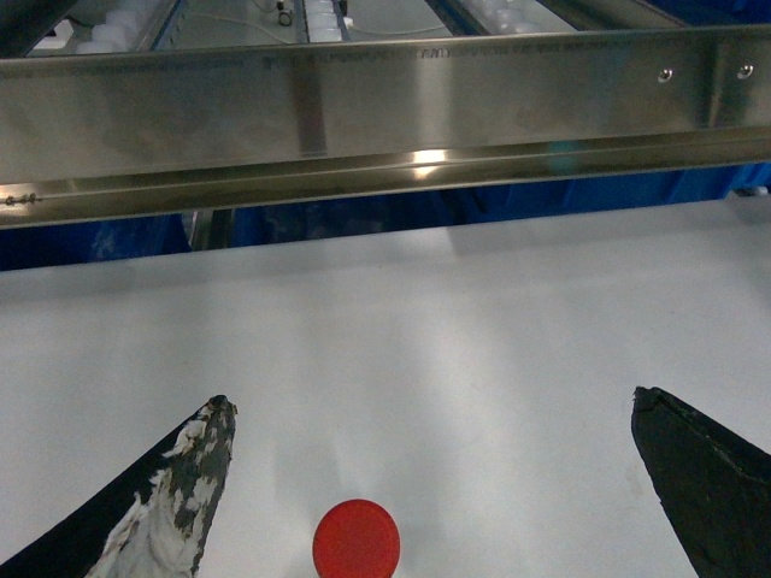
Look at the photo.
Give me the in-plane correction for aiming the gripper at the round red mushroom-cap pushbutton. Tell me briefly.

Go 0.026m to the left and 0.122m down.

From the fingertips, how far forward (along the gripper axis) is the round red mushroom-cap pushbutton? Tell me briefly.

0.053m from the fingertips.

